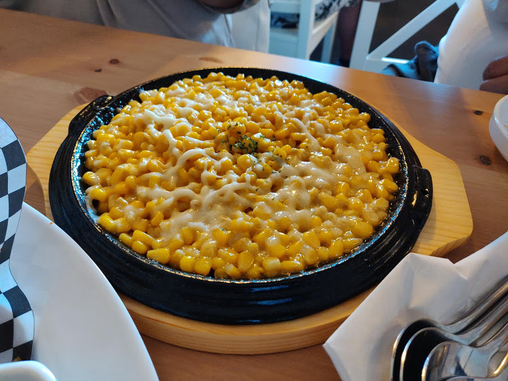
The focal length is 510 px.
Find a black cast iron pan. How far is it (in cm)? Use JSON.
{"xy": [236, 291], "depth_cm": 27.2}
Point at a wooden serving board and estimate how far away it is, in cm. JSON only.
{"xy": [305, 328], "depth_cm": 27.0}
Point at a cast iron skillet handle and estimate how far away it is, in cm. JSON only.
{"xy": [420, 195], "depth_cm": 33.9}
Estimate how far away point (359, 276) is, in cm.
28.5
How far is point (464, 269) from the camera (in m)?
0.269
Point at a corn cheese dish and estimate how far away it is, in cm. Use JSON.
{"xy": [240, 177], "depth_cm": 33.9}
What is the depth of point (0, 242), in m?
0.229
